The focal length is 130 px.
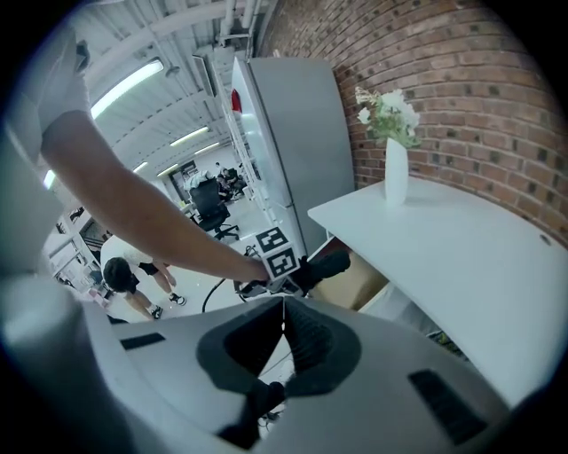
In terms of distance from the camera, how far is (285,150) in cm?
63.5

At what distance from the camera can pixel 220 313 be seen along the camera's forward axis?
0.067 metres

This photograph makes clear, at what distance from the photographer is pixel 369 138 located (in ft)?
2.119

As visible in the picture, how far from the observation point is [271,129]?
572mm

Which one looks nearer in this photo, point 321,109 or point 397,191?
point 397,191

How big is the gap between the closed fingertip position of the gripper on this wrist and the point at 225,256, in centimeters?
14.4

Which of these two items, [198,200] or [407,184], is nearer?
[407,184]

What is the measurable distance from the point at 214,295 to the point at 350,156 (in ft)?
5.747

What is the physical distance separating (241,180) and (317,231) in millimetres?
3992

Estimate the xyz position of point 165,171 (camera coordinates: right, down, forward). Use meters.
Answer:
(-4.170, -1.967, 3.537)

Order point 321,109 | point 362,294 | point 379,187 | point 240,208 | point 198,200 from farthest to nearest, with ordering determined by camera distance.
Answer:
1. point 240,208
2. point 198,200
3. point 321,109
4. point 379,187
5. point 362,294

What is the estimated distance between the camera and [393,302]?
32.9 centimetres

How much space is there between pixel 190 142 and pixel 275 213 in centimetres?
481.0

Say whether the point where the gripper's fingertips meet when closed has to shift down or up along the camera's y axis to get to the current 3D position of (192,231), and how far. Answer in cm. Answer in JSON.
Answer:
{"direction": "up", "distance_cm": 4.7}

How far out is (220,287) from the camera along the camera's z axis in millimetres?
1322

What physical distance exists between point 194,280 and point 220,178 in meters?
3.414

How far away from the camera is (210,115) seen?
2.845 m

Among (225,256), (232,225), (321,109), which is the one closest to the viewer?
(225,256)

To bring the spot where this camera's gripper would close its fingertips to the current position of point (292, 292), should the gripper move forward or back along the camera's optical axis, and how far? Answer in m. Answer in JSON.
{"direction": "forward", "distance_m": 0.199}

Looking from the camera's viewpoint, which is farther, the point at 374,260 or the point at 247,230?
the point at 247,230

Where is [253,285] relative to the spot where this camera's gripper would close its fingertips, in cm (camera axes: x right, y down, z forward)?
(-6.3, 7.2, 16.8)

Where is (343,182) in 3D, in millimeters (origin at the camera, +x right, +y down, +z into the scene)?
(394, -308, 834)

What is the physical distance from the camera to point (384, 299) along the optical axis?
30.7cm

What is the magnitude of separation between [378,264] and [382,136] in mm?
398

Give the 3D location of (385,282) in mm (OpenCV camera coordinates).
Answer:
(341, 186, 375)

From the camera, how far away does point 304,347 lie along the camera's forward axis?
0.073m
